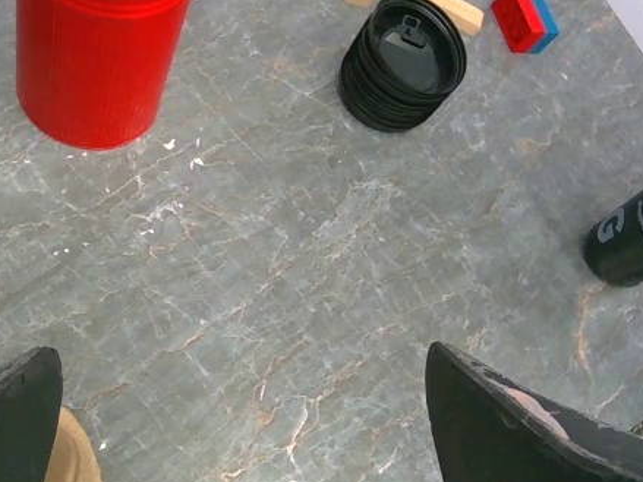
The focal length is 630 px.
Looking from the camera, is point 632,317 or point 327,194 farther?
point 632,317

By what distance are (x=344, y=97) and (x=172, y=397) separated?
300 millimetres

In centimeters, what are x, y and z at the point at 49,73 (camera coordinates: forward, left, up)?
(38.9, 17.2, 10.6)

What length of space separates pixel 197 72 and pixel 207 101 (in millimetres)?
29

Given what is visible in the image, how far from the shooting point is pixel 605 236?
1.930 ft

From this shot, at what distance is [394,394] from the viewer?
468 mm

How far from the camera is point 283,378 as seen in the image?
0.44 metres

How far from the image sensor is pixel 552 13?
2.487 feet

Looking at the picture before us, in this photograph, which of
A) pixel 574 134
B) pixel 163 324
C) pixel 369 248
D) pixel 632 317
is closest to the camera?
pixel 163 324

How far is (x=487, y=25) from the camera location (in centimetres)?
70.0

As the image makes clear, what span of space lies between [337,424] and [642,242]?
0.30m

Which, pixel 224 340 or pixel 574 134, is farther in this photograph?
pixel 574 134

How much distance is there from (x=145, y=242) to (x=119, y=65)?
0.12 meters

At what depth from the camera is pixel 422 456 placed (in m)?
0.46

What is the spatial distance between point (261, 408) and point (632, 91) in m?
0.58

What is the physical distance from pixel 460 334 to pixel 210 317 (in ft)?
0.67

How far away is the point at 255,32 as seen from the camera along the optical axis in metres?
0.56

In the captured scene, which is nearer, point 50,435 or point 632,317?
point 50,435

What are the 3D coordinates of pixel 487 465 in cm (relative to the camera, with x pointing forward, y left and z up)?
(11.2, -2.9, -3.9)

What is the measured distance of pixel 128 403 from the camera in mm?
386

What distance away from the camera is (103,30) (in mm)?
349

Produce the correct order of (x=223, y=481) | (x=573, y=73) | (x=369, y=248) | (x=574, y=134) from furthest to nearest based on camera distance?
1. (x=573, y=73)
2. (x=574, y=134)
3. (x=369, y=248)
4. (x=223, y=481)

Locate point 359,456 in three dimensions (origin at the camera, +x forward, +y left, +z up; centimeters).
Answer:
(43.6, -2.6, -15.0)
